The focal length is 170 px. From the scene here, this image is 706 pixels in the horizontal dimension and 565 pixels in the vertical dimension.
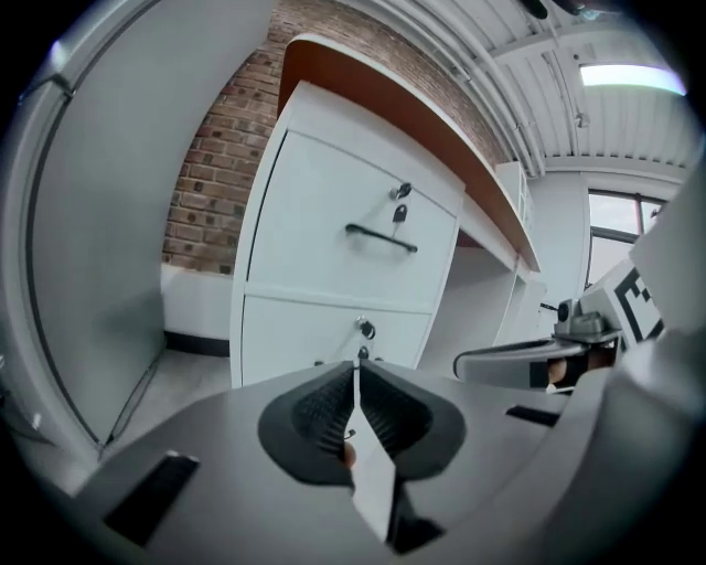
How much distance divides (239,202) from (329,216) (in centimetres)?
58.1

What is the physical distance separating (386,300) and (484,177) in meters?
0.277

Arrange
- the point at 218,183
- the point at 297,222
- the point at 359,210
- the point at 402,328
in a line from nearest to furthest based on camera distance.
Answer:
the point at 297,222
the point at 359,210
the point at 402,328
the point at 218,183

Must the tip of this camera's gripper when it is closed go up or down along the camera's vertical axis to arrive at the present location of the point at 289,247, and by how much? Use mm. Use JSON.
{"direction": "up", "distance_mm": 89}

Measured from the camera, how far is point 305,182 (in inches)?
5.99

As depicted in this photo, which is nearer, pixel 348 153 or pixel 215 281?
pixel 348 153

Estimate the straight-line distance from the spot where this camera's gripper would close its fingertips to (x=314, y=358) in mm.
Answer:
117

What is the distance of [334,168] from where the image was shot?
0.528 ft

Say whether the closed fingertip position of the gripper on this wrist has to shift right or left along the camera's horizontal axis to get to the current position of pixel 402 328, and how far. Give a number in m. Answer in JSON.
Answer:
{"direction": "right", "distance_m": 0.069}

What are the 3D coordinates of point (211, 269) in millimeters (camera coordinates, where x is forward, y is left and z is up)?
(525, 552, 50)

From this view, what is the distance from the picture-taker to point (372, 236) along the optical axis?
200 mm

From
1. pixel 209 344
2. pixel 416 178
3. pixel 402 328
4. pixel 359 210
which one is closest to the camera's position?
pixel 359 210

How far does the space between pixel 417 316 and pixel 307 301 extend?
18.5cm

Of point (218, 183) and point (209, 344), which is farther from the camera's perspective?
point (209, 344)

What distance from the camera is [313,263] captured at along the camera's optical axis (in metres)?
0.176

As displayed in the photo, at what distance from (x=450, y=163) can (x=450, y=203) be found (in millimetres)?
68

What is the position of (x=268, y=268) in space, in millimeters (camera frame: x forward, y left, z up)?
(157, 87, 14)

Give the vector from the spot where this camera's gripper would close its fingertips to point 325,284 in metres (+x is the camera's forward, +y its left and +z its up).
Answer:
(0.077, 0.040, 0.052)

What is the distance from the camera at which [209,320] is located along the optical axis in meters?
0.515

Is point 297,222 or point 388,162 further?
point 388,162

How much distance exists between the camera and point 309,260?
6.82 inches

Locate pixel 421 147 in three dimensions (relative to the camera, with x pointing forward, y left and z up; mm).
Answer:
(201, -102, 206)

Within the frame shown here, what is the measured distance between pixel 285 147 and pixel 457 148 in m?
0.235

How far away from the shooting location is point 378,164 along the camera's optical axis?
0.181m

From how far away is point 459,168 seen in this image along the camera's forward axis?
0.221 meters

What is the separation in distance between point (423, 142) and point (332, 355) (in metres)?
0.335

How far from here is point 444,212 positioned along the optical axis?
0.808 ft
